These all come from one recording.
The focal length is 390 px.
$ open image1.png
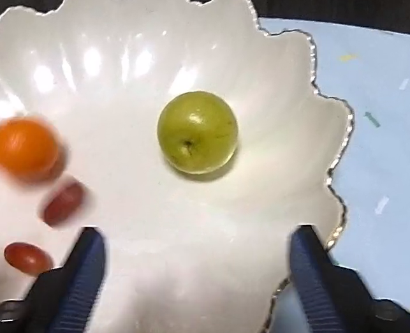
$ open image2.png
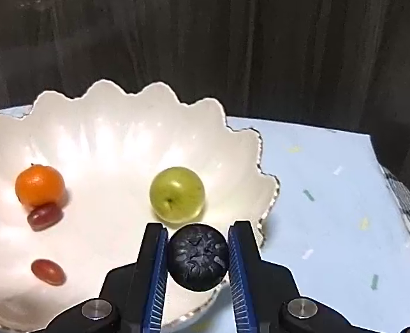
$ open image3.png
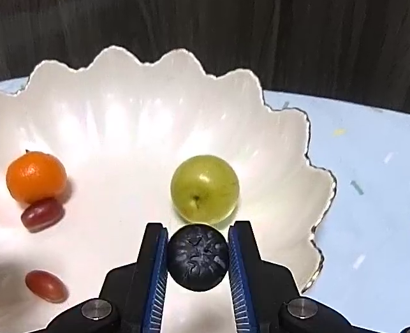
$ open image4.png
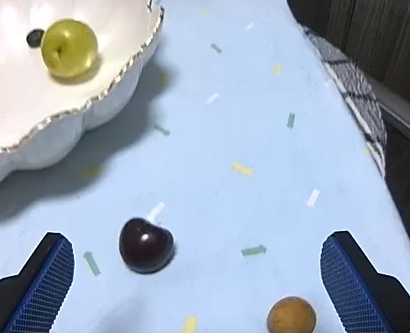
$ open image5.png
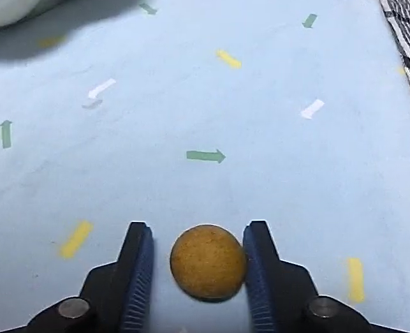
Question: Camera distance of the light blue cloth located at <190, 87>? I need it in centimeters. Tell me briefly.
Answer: Around 17.5cm.

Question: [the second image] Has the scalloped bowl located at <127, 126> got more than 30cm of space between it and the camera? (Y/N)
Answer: Y

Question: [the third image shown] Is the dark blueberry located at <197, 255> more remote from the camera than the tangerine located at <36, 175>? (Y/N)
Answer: N

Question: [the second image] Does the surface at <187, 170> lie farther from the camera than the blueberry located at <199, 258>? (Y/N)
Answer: Y

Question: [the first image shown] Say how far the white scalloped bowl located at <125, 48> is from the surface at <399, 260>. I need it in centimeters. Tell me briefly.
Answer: Close to 24.2cm.

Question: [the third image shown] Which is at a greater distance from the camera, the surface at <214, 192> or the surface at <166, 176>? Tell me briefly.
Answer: I think the surface at <166, 176>.

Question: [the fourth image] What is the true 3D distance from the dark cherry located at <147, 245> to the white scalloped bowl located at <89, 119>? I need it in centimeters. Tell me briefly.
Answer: roughly 8.5cm

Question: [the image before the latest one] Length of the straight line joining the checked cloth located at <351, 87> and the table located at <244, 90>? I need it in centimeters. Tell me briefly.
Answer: Roughly 9.6cm in a straight line.

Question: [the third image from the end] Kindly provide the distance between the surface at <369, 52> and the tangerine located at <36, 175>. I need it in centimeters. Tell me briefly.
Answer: About 39.9cm, straight-line.

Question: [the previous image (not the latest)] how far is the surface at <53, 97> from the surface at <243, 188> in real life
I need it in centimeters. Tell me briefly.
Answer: It comes to 16.8cm.

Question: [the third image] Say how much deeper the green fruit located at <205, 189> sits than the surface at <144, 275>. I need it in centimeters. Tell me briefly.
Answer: 16.6cm, approximately.

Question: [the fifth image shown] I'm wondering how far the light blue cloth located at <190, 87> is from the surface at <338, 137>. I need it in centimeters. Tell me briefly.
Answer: roughly 6.9cm

